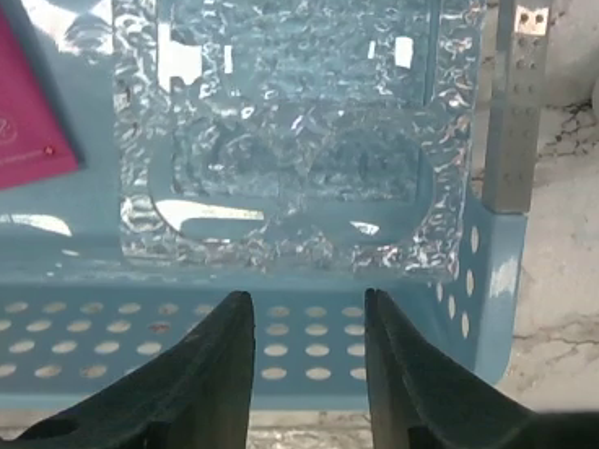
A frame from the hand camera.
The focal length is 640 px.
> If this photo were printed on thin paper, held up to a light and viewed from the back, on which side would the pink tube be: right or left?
right
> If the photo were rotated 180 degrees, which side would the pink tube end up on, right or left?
right
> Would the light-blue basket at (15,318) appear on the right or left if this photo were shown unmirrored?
left
